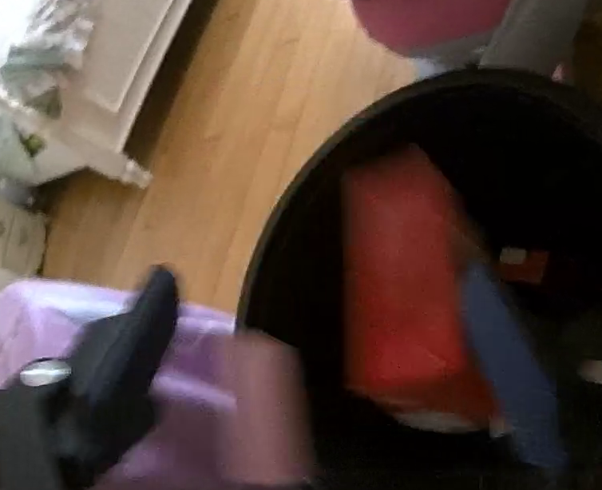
depth of the surface at [507, 12]
Use a full sentence. Answer: From the look of it, the surface at [507, 12] is 0.31 metres from the camera.
Depth-wise, the surface at [162, 71] or the surface at [36, 340]: which comes first? Use a full sentence. Answer: In this photo, of the surface at [162, 71] and the surface at [36, 340], the one closer to the camera is the surface at [36, 340].
Quick one: depth of the surface at [37, 221]? Use a full sentence. Answer: In this image, the depth of the surface at [37, 221] is roughly 2.90 metres.
Compute the depth of the surface at [238, 237] in camera coordinates. Use a full sentence. Answer: The z-distance from the camera to the surface at [238, 237] is 1.28 metres.
Looking at this photo, would you say the surface at [60, 256] is nearer to the camera than the surface at [252, 196]? Answer: Nope
What is the direct line distance between the surface at [238, 237] and the surface at [36, 340]? Use a full sentence. Answer: The surface at [36, 340] lies at a distance from the surface at [238, 237] of about 0.91 metres.
What is the distance between the surface at [252, 196] and the surface at [507, 12], measured point to point? Use a full sentence. Answer: In the real scene, the surface at [252, 196] and the surface at [507, 12] are separated by 1.03 metres, point to point.
